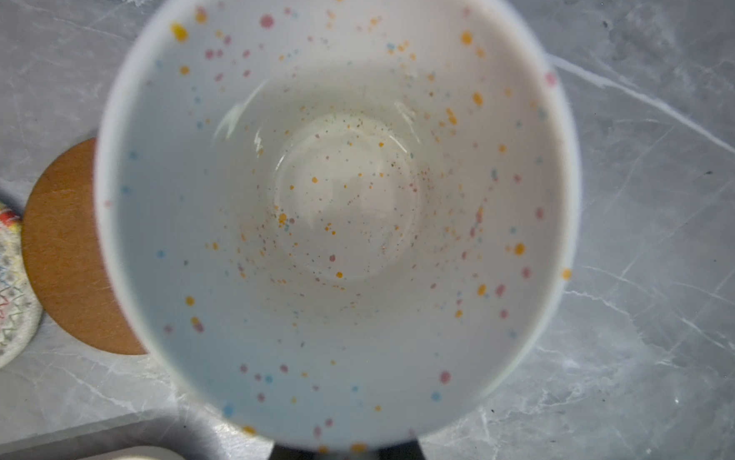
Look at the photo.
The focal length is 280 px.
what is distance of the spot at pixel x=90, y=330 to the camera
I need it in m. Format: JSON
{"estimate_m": 0.144}
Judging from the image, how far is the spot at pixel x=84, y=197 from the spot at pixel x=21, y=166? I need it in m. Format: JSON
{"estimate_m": 0.047}
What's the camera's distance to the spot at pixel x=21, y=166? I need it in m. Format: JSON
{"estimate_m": 0.144}
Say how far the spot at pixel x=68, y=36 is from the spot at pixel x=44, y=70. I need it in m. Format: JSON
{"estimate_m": 0.022}
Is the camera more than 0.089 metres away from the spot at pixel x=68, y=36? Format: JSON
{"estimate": true}
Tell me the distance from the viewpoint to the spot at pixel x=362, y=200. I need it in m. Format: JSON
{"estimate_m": 0.139}
